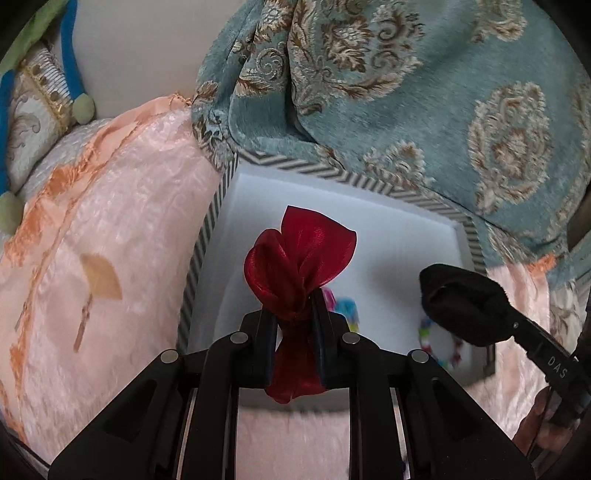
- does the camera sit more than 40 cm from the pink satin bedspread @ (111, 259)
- no
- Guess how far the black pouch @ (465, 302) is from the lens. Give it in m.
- 0.132 m
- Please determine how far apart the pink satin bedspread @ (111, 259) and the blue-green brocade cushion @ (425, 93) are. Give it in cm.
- 40.9 cm
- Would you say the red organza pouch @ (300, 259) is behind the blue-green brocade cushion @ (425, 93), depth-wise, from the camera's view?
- no
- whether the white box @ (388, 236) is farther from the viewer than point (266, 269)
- yes
